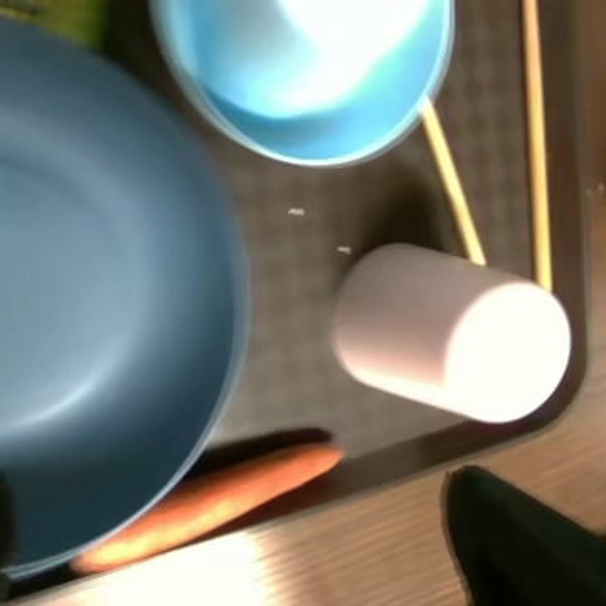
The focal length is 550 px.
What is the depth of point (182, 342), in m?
0.239
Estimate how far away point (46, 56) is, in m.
0.191
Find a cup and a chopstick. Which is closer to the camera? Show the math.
Cup: at (450, 329), depth ~ 20.7 cm
Chopstick: at (435, 133), depth ~ 27.7 cm
Compare the depths: 20.7 < 27.7
Closer: cup
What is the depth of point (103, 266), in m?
0.241
